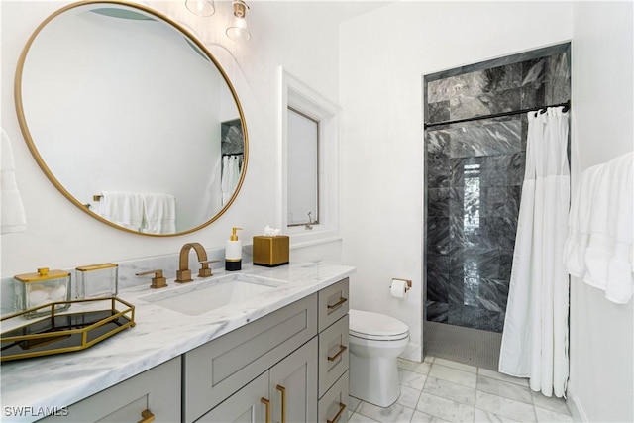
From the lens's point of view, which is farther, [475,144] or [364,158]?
[475,144]

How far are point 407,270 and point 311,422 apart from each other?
139 cm

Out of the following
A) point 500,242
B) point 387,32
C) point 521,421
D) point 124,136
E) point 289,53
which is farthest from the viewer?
point 500,242

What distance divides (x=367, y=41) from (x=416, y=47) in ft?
1.44

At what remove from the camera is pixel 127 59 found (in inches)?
48.2

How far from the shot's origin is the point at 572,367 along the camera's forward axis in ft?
5.91

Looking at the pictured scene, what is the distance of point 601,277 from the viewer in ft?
3.56

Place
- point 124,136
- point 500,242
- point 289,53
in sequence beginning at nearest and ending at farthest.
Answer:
point 124,136 → point 289,53 → point 500,242

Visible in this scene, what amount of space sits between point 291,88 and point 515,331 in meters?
2.20

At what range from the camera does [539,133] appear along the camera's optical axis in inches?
79.6

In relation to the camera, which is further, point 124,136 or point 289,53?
point 289,53

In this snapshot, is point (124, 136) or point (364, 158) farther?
point (364, 158)

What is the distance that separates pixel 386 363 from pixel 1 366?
173cm

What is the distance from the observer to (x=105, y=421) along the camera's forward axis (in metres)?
0.61

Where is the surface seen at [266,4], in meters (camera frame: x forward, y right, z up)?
(1.93, -0.31, 1.27)

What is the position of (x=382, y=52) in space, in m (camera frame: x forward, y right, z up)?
(2.52, 0.53, 1.27)

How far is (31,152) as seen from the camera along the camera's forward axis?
0.97 m

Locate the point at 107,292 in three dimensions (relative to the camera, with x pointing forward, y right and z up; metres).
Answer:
(1.07, -0.71, -0.28)

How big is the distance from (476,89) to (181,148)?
2.96 metres

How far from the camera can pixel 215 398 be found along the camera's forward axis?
846 millimetres

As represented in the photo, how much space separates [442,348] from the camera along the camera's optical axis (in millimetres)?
2633

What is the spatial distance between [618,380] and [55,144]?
85.8 inches

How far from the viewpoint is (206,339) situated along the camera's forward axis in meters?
0.79
